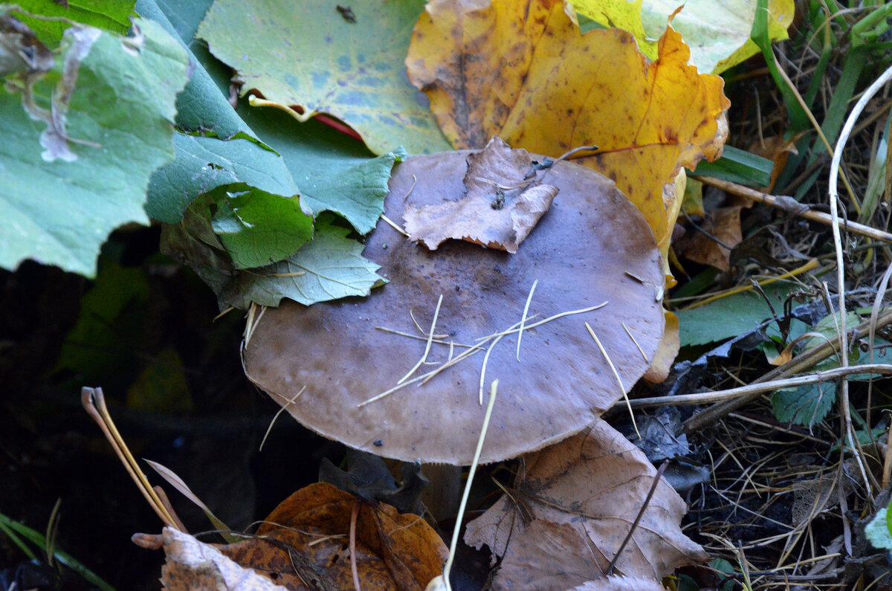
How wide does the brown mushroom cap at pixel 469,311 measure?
About 97 mm, judging by the image.

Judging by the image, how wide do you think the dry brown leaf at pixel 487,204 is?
Best guess: 27 mm.

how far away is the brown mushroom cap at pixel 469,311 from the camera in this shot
That's 194 mm.

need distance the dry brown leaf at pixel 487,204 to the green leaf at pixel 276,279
Around 57 mm, point to point.

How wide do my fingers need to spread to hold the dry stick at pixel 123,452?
Close to 3 mm.

